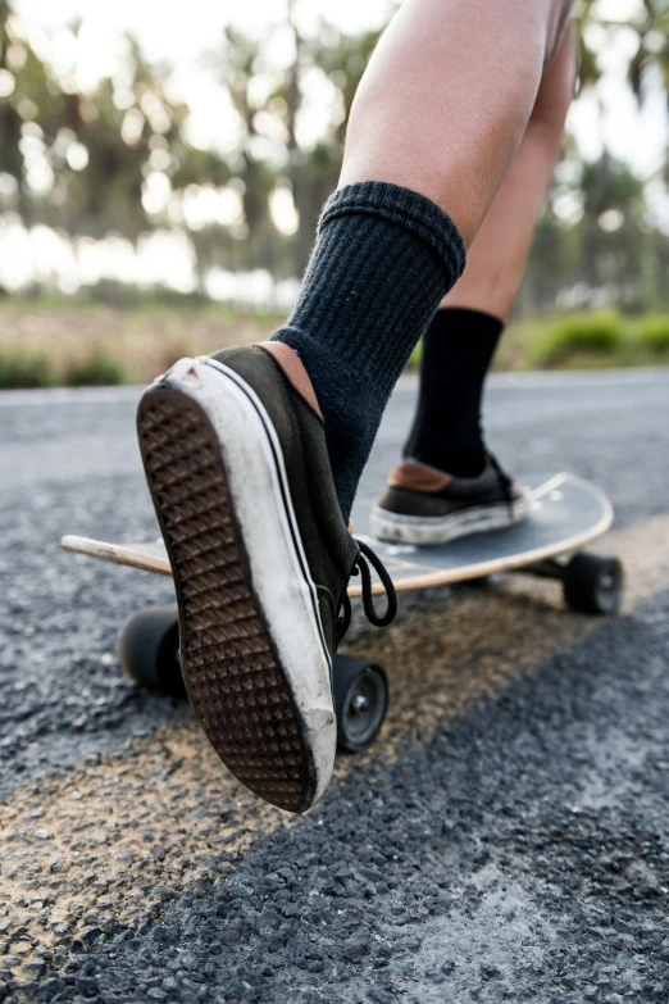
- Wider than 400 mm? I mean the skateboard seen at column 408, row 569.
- No
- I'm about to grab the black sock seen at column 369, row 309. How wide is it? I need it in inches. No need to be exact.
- 3 in
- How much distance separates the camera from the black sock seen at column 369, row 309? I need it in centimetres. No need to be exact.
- 74 cm
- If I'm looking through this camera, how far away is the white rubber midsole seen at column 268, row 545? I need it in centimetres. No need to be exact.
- 67 cm
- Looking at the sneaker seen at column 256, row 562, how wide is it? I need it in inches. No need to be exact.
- 4 in
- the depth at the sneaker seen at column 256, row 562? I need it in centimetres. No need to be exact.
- 67 cm
